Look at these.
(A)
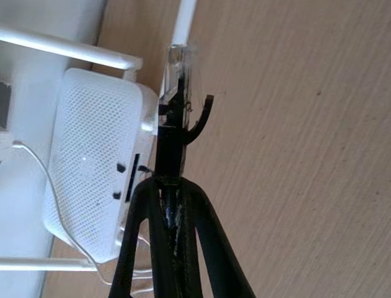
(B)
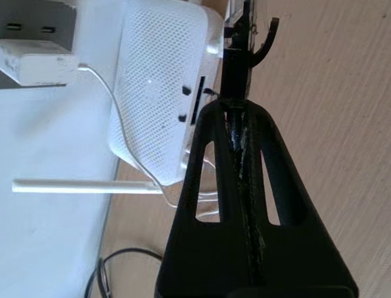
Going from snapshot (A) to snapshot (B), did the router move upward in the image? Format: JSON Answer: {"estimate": "yes"}
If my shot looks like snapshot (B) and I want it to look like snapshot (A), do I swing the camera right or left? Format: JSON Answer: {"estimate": "right"}
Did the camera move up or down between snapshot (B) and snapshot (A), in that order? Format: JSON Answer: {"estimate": "up"}
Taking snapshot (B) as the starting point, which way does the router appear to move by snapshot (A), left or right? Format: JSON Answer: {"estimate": "left"}
